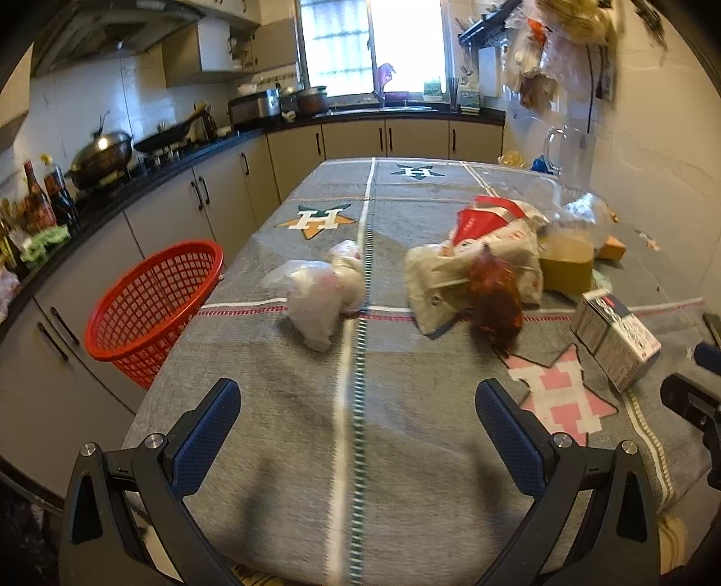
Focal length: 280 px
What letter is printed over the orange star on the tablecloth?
The letter H is printed over the orange star.
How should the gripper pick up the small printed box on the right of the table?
Gently, by its opposite sides
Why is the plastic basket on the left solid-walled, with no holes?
It isn't; its sides are full of holes
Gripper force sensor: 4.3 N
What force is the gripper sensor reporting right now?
The gripper force sensor is reporting 4.3 N.
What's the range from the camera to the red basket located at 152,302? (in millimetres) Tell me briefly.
Its depth is about 330 millimeters.
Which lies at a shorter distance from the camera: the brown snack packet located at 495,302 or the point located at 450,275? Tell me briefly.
The brown snack packet is closest.
